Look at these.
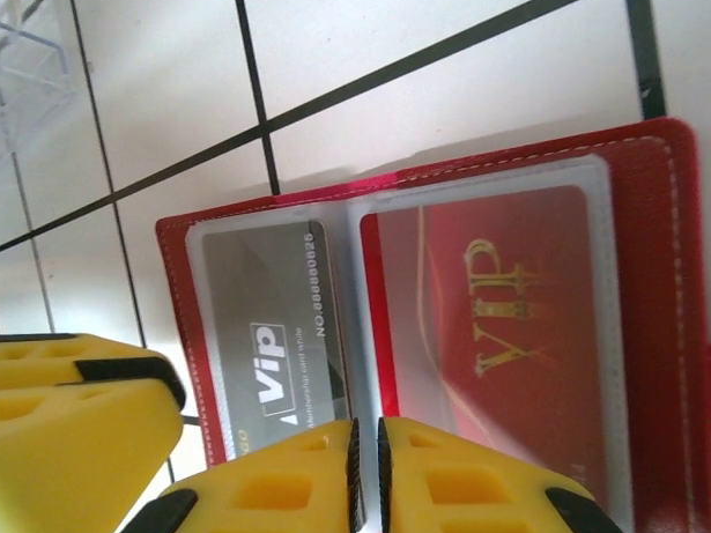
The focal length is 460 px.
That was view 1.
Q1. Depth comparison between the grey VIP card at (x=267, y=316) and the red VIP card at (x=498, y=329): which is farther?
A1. the grey VIP card

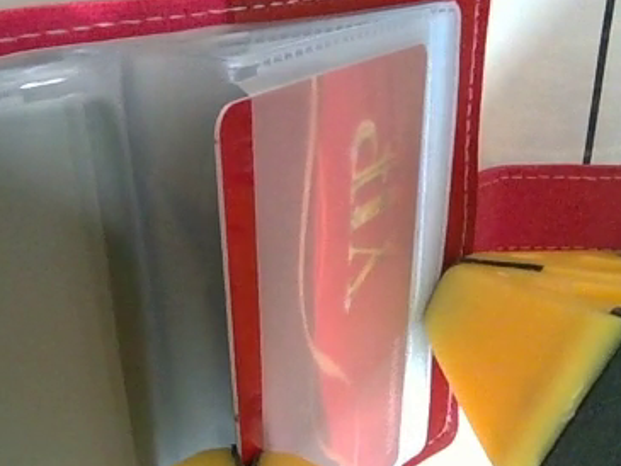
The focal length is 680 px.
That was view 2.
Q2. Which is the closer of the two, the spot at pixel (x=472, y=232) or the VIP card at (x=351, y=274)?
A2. the VIP card at (x=351, y=274)

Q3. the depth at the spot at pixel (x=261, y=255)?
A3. 8 cm

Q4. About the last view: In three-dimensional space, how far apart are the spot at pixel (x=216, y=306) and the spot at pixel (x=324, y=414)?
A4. 3 cm

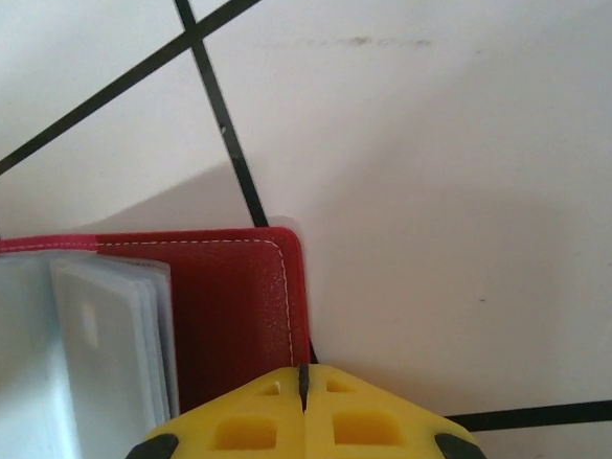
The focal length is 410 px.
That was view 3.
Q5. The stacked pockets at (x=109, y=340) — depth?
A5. 10 cm

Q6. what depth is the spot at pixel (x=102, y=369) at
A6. 11 cm

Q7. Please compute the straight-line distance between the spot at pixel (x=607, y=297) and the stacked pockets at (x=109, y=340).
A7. 11 cm

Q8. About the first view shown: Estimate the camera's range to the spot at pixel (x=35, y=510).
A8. 8 cm

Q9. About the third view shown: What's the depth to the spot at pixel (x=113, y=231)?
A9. 12 cm

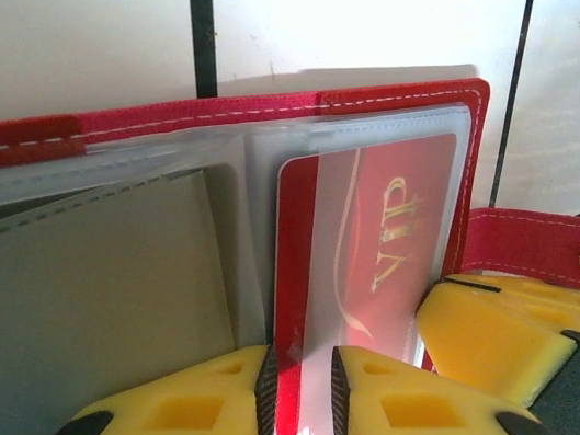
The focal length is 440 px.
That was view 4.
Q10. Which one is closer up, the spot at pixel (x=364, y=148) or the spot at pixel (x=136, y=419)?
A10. the spot at pixel (x=136, y=419)

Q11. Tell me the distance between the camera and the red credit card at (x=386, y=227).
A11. 10 cm

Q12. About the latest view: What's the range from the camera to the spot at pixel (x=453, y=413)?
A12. 6 cm

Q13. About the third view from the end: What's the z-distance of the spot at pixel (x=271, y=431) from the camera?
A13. 9 cm

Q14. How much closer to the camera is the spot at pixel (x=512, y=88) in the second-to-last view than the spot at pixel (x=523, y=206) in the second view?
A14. 7 cm

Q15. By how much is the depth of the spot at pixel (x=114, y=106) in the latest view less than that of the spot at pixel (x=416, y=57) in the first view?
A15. 4 cm

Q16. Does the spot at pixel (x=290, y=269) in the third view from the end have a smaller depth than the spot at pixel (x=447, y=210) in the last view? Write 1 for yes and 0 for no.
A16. 1

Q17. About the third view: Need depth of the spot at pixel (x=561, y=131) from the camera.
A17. 7 cm

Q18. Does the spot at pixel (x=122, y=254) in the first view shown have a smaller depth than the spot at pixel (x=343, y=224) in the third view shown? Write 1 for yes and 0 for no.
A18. 0

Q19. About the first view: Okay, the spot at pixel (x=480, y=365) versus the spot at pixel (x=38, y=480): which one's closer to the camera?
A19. the spot at pixel (x=38, y=480)

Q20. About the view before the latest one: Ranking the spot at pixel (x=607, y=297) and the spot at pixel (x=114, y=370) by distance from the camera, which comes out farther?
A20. the spot at pixel (x=114, y=370)

